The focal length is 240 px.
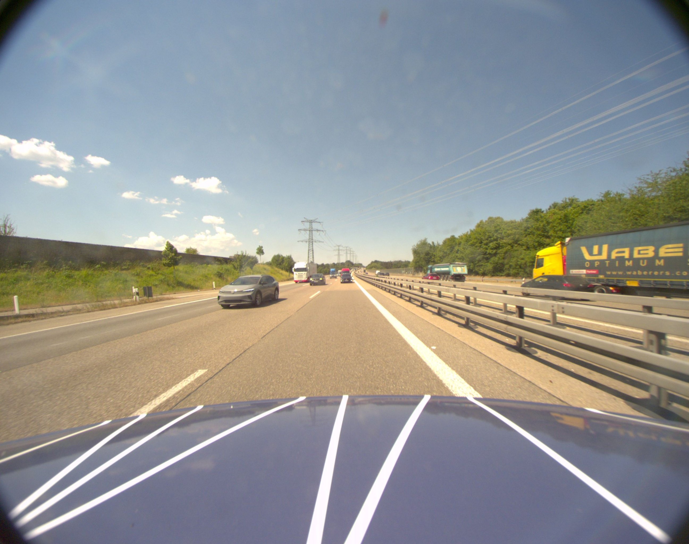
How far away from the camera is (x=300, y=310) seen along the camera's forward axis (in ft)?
37.4

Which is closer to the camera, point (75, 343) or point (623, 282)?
point (75, 343)

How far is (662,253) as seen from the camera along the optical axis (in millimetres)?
11770

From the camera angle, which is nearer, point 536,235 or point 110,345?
point 110,345

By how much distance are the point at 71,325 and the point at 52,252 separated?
22097 millimetres

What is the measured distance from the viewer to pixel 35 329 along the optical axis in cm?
896

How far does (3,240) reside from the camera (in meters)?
19.9

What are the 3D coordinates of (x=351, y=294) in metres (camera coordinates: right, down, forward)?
(0.42, 1.51, 18.38)

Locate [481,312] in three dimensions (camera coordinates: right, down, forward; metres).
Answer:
(5.66, 1.56, 10.06)

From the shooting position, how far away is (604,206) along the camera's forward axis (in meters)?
38.5

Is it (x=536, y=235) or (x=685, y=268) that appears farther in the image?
(x=536, y=235)

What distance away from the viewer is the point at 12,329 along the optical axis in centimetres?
910

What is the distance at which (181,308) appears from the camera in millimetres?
13519

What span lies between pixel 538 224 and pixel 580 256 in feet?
117

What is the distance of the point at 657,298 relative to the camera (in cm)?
1231

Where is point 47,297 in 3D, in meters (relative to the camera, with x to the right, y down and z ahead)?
(-23.41, 1.77, 18.97)

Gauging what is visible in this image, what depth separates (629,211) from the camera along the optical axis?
92.4 ft

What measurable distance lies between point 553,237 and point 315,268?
45.7 metres

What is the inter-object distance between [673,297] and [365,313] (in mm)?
15943

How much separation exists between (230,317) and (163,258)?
96.1 feet

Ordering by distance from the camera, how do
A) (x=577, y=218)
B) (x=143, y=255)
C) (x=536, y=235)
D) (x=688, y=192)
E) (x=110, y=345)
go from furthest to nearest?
1. (x=536, y=235)
2. (x=577, y=218)
3. (x=143, y=255)
4. (x=688, y=192)
5. (x=110, y=345)

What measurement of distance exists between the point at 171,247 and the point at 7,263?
13.3 m

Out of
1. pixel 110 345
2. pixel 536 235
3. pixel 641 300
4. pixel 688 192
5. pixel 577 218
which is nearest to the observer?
pixel 110 345
